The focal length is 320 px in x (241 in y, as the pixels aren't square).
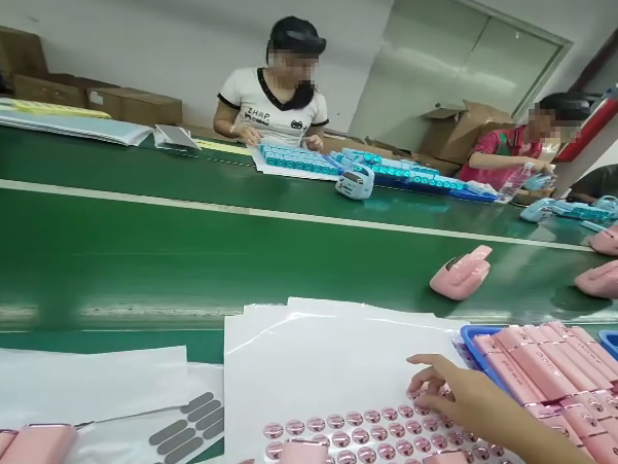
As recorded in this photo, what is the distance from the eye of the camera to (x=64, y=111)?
3.638 feet

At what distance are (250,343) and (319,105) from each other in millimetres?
1448

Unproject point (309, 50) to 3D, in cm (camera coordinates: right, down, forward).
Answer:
(1.1, -79.3, 124.0)

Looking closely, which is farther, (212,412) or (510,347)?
(510,347)

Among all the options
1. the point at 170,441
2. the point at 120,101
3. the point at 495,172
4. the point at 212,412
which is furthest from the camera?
the point at 120,101

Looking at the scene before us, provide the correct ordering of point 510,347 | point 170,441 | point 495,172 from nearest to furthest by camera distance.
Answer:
point 170,441
point 510,347
point 495,172

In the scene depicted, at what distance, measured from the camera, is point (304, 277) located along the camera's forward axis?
5.400 ft

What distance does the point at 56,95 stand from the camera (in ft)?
7.216

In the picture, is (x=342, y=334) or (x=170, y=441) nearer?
(x=170, y=441)

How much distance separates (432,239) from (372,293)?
1.621 ft

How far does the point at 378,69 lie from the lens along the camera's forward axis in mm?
2999

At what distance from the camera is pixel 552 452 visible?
0.197 meters

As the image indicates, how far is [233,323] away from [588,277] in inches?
31.28

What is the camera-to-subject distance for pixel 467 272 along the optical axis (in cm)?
50.8

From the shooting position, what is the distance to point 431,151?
3.265m

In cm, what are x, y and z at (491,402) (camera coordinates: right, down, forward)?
(16.2, 20.0, 24.1)

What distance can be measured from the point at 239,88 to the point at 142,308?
1346 millimetres

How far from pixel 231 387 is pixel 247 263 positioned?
4.309 ft

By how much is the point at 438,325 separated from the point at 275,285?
4.225ft

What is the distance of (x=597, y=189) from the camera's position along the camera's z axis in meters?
2.170

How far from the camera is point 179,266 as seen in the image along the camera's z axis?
156.6 cm

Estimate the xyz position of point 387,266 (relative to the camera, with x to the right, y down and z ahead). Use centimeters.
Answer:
(39.7, 23.3, 156.1)

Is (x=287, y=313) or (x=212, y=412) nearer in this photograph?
(x=212, y=412)
